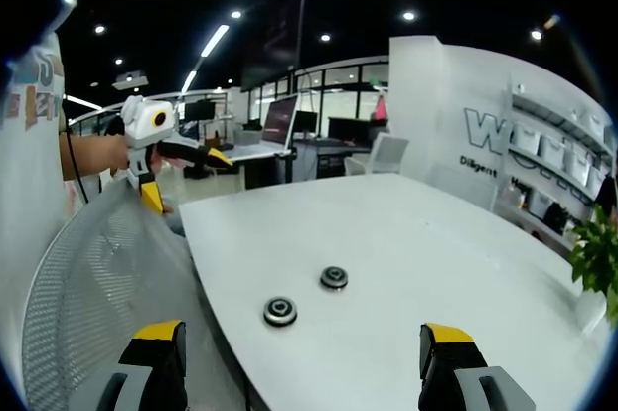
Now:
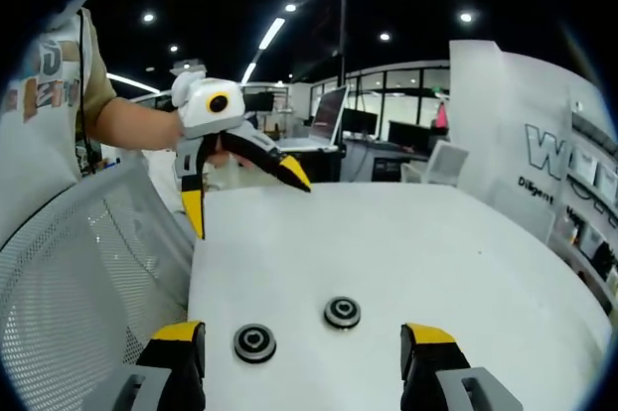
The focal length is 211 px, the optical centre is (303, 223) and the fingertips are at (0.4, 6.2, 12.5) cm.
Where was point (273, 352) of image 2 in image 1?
[296, 316]
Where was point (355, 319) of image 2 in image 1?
[344, 280]
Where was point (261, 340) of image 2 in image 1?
[286, 307]
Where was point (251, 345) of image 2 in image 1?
[279, 312]
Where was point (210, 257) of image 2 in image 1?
[206, 253]
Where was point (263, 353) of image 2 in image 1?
[288, 317]
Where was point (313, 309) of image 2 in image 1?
[310, 279]
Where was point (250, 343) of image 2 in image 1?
[278, 310]
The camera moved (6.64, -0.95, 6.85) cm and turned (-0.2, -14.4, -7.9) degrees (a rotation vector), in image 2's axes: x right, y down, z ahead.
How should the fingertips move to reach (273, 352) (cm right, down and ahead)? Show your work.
Match in image 1: (296, 316)
Lens distortion: large, but it mostly cancels out here
With the camera's turn undone = (296, 316) rotated by (0.2, 14.4, 7.9) degrees = (337, 318)
Disparity in x = 337 - 273 = 64 px
Pixels from centre = 337 - 303 = 34 px
Depth = (focal length · move right - pixels from centre · move ahead) / disparity = (211 · 6.64 - 34 · 6.85) / 64 = (1401.04 - 232.9) / 64 = 1168.14 / 64 = 18.3 cm
Right of the camera ≈ -3.0 cm
Down from the camera ≈ 13.1 cm
From the fingertips = (right, down, depth) - fingertips = (-3.0, 13.1, 18.3) - (0.4, 6.2, 12.5) = (-3.4, 6.9, 5.8) cm
If I closed now, would that point be between the fingertips? no
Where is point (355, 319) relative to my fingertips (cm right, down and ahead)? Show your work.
Match in image 1: (344, 280)
Lens distortion: too large to triangulate
Depth ≈ 21.2 cm
Right of the camera ≈ 5.8 cm
Down from the camera ≈ 10.6 cm
From the fingertips = (right, down, depth) - fingertips = (5.8, 10.6, 21.2) - (0.4, 6.2, 12.5) = (5.4, 4.4, 8.7) cm
If I closed now, would that point be between the fingertips? no
